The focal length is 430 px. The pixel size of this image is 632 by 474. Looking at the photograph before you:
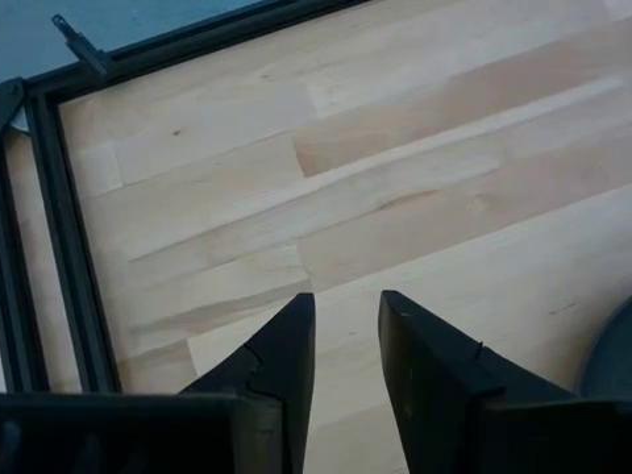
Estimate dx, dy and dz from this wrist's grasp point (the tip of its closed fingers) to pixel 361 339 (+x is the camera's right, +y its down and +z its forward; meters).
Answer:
(0.029, 0.059, 0.223)

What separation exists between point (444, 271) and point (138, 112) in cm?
30.1

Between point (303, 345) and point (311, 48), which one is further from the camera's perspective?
point (311, 48)

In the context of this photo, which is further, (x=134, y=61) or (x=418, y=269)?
(x=134, y=61)

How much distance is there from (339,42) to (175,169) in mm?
190

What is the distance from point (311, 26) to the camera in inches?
15.74

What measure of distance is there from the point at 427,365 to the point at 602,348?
313mm

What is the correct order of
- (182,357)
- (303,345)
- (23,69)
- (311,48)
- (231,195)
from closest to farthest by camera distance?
(303,345) → (182,357) → (231,195) → (311,48) → (23,69)

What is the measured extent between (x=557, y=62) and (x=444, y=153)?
5.42 inches

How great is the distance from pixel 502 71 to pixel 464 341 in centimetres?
37.9

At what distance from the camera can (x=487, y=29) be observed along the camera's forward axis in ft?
1.304

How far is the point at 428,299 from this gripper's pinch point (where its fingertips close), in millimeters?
247

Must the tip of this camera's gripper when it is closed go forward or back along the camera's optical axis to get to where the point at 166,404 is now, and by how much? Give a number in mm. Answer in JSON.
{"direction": "back", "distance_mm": 76}

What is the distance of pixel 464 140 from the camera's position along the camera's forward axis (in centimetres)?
37.2

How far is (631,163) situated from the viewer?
36.6 cm

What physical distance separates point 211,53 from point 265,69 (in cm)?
5.4

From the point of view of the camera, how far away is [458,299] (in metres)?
0.340

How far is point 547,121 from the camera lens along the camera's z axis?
1.231 feet

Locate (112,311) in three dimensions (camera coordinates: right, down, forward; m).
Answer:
(-0.166, 0.061, 0.339)

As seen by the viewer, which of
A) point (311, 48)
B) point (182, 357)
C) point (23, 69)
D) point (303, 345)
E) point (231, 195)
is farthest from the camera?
point (23, 69)

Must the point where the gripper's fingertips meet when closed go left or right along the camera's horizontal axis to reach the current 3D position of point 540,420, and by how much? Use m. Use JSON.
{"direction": "right", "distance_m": 0.018}

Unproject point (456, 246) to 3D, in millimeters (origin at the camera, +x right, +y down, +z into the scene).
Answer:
(113, 8, 350)

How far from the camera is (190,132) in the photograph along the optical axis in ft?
1.234

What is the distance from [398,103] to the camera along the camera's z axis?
0.381 metres

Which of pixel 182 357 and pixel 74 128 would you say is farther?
pixel 74 128

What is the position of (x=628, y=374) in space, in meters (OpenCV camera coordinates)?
(0.225, 0.099, 0.312)

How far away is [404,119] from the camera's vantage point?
1.237 ft
